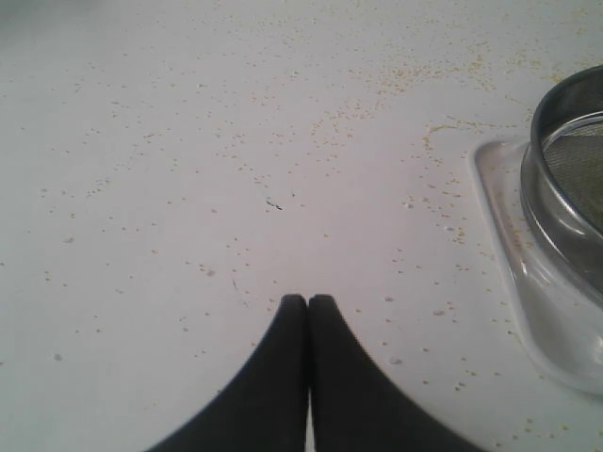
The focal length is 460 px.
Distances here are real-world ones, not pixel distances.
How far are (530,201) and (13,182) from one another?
36.2 centimetres

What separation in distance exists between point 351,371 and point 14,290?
26.7cm

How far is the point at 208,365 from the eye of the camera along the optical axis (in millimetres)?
240

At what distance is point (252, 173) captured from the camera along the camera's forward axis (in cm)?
34.9

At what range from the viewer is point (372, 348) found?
9.59 inches

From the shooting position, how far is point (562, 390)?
226 mm

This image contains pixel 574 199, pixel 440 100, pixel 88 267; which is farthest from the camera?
pixel 440 100

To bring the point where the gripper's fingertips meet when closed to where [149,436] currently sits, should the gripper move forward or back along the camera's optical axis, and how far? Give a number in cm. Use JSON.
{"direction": "forward", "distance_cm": 9.6}

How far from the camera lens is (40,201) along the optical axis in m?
0.335

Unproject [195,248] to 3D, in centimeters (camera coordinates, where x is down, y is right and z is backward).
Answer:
(2.8, -6.7, -29.8)

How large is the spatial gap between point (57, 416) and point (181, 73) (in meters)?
0.331

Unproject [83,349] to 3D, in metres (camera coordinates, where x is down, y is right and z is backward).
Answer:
(0.077, -0.115, -0.249)

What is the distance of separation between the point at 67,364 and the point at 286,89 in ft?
0.947

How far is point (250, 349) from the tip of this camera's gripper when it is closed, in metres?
0.136

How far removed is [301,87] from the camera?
0.434 meters

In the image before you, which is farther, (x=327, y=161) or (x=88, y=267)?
(x=327, y=161)

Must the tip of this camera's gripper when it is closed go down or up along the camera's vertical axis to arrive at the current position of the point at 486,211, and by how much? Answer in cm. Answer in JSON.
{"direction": "up", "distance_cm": 2.8}

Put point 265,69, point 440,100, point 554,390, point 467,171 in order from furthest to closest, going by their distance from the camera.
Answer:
point 265,69 → point 440,100 → point 467,171 → point 554,390

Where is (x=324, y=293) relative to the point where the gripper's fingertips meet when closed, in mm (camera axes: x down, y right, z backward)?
(20, 13, -150)

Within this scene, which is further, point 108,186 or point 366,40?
point 366,40

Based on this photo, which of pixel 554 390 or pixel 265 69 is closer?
pixel 554 390

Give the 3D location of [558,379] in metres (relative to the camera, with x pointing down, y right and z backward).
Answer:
(0.084, 0.124, -0.226)

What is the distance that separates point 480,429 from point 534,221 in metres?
0.127

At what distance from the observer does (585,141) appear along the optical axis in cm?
34.1

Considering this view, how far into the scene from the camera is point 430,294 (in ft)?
0.875

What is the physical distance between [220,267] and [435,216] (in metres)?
0.145

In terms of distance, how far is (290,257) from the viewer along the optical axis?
0.289m
